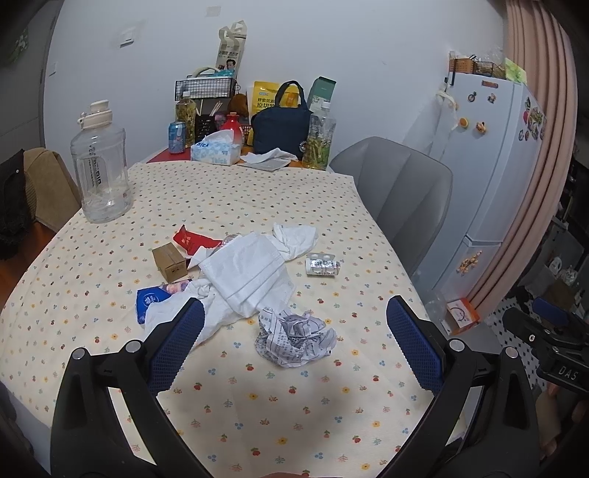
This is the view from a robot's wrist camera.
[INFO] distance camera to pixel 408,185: 681 millimetres
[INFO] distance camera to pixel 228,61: 743 millimetres
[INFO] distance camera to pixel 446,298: 1130 millimetres
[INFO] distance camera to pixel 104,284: 220 millimetres
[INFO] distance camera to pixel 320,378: 190 millimetres
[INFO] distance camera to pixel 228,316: 215 millimetres
